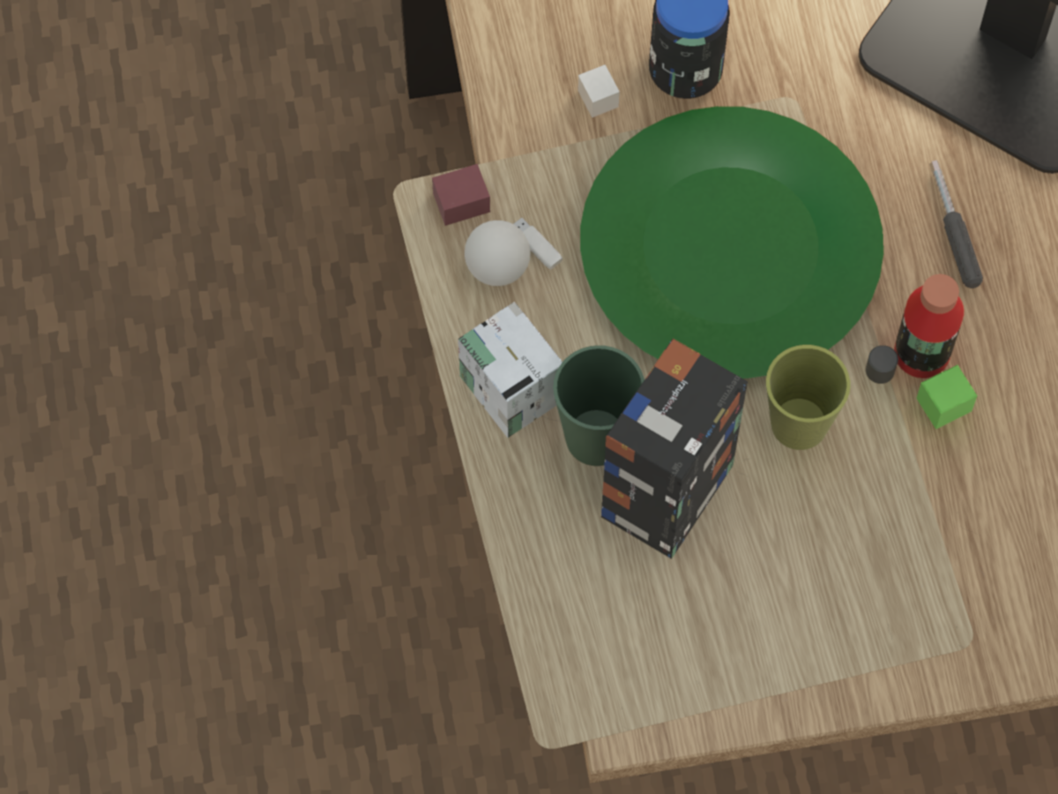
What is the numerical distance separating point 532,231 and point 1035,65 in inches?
18.89

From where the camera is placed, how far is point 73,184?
11.466 ft

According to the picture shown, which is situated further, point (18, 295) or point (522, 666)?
point (18, 295)

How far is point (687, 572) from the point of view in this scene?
2431mm

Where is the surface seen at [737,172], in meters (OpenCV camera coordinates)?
(0.184, -0.198, 2.575)

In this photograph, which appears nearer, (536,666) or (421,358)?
(536,666)

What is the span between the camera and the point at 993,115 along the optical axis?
2.593 meters

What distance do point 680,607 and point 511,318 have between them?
0.911 ft

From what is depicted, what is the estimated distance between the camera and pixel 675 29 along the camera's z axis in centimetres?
250.6

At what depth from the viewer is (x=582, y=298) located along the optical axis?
8.303 ft

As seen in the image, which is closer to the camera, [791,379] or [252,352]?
[791,379]

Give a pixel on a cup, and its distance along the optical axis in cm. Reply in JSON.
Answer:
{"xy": [805, 394], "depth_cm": 248.2}

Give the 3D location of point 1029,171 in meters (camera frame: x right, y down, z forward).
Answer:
(0.443, -0.199, 2.581)

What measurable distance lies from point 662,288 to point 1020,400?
0.321 metres

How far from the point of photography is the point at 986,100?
2.599 meters

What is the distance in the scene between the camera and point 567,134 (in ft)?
8.517

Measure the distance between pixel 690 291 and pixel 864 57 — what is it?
0.280m

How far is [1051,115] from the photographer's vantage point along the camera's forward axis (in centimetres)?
259.3
